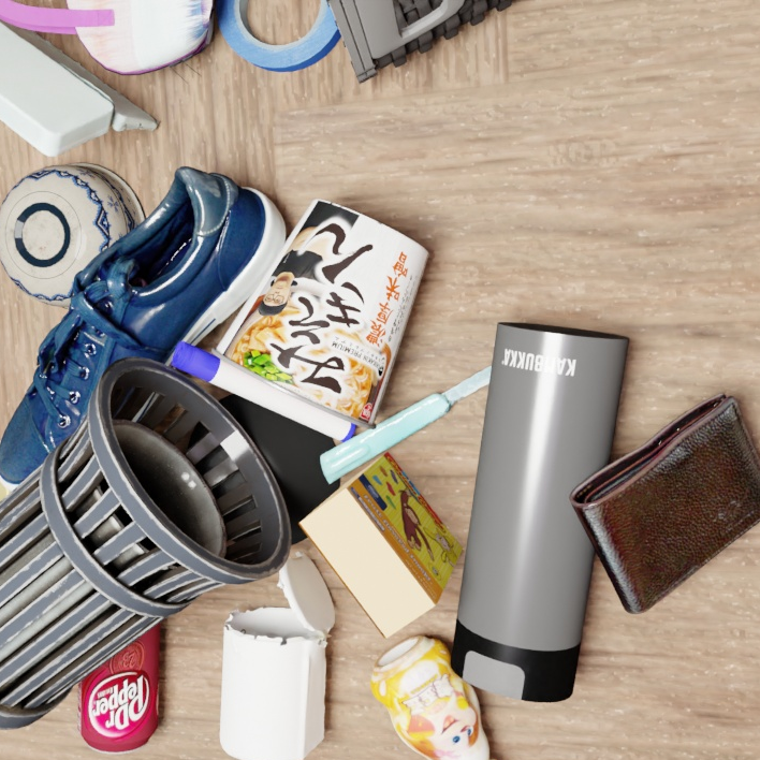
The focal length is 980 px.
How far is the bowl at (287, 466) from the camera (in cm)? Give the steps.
Opposite edges: (216, 390), (297, 543)
Actual size ≈ 12.7 cm
Apparent size = sqrt((297 - 216)^2 + (543 - 390)^2) = 173 px
Depth = focal length * actual size / apparent size = 980 * 12.7 / 173 = 71.9 cm
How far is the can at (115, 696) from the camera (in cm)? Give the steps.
Opposite edges: (136, 639), (133, 750)
Actual size ≈ 8.7 cm
Apparent size = sqrt((136 - 133)^2 + (750 - 639)^2) = 111 px
Depth = focal length * actual size / apparent size = 980 * 8.7 / 111 = 76.8 cm
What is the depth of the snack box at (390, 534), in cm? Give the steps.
Opposite edges: (340, 484), (434, 606)
Actual size ≈ 10.3 cm
Apparent size = sqrt((434 - 340)^2 + (606 - 484)^2) = 154 px
Depth = focal length * actual size / apparent size = 980 * 10.3 / 154 = 65.5 cm
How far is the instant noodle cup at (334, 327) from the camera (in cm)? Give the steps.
Opposite edges: (372, 218), (291, 392)
Actual size ≈ 13.0 cm
Apparent size = sqrt((372 - 291)^2 + (392 - 218)^2) = 192 px
Depth = focal length * actual size / apparent size = 980 * 13.0 / 192 = 66.4 cm
